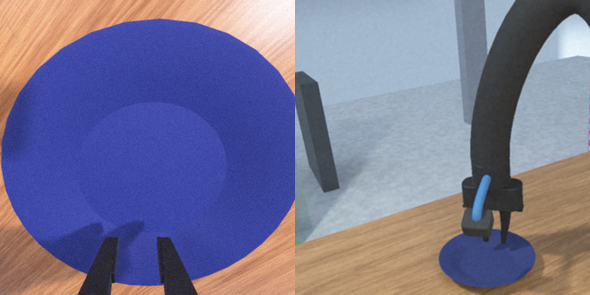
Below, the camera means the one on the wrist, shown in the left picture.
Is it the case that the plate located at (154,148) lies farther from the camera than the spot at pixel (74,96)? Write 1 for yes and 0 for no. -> 1
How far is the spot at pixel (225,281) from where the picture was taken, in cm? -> 18.3
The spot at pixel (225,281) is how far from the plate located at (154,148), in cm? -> 14.6
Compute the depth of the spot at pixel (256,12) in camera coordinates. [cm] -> 10.3
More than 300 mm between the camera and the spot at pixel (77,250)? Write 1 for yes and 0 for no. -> 0
